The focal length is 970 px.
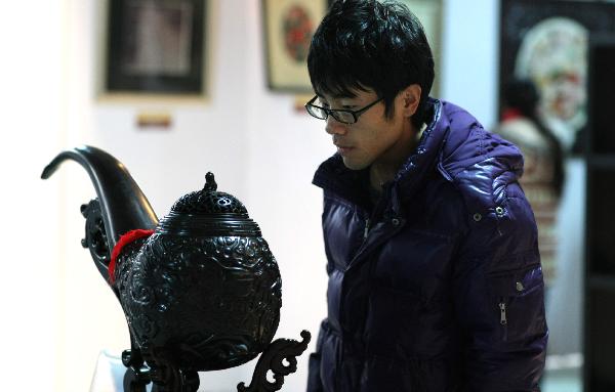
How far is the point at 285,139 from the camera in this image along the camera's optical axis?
4750mm

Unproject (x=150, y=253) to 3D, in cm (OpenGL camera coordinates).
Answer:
(-20, -7, -121)

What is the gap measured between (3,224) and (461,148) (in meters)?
1.35

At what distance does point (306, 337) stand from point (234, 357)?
10 cm

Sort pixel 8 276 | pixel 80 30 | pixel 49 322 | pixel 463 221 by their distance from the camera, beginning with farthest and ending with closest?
pixel 80 30 → pixel 49 322 → pixel 8 276 → pixel 463 221

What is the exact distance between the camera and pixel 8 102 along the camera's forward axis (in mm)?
2805

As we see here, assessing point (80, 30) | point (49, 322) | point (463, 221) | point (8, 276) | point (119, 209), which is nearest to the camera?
point (119, 209)

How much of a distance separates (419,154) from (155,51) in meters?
2.99

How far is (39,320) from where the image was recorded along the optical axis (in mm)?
2904

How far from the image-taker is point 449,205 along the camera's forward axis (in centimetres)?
175

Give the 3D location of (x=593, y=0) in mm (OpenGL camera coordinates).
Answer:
(2020, 1380, -6840)

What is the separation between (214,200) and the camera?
3.99ft

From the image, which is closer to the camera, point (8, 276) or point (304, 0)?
point (8, 276)

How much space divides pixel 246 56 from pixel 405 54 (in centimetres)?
310

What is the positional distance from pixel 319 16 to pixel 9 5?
2329 mm

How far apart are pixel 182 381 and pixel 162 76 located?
11.4ft

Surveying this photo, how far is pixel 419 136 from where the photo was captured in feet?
6.14

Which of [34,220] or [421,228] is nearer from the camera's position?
[421,228]

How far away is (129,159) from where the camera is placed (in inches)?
175

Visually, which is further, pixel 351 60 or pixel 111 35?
pixel 111 35

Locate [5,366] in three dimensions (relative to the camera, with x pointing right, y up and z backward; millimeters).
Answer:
(-709, -402, -2277)

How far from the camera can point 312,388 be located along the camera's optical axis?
2.12 meters

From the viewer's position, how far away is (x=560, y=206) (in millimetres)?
6242
